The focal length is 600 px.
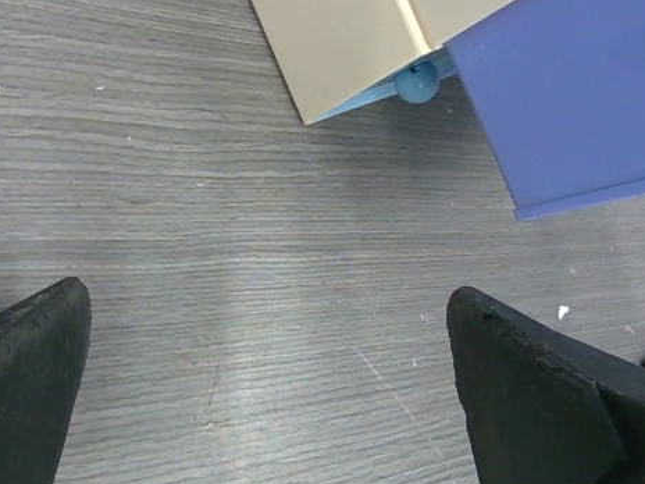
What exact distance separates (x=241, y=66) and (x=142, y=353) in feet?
0.423

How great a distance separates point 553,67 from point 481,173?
0.155 m

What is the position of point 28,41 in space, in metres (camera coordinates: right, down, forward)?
(-0.107, -0.073, 0.208)

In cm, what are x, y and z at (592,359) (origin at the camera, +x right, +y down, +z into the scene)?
(4.3, 1.9, 9.9)

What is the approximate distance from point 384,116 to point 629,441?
240 mm

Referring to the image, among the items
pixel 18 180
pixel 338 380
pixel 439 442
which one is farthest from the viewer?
pixel 439 442

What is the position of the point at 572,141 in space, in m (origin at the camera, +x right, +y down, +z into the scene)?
(0.075, -0.031, 0.187)

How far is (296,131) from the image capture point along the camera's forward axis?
269mm

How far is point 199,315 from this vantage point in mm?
229

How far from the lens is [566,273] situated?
1.180ft

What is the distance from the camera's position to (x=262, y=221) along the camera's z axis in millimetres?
252

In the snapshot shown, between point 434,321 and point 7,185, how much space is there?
0.650ft

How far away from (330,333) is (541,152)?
11.5 centimetres

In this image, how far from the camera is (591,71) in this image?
17.4 cm

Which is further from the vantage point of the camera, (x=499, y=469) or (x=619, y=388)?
(x=499, y=469)

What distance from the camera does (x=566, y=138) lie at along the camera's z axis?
18.8 centimetres

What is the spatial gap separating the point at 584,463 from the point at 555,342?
2.3cm

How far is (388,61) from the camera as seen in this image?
220mm

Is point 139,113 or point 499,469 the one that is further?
point 139,113

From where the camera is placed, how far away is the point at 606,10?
0.164 metres

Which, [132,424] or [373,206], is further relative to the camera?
[373,206]

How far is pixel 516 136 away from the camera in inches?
7.87

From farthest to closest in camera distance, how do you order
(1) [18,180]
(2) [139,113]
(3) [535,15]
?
1. (2) [139,113]
2. (1) [18,180]
3. (3) [535,15]
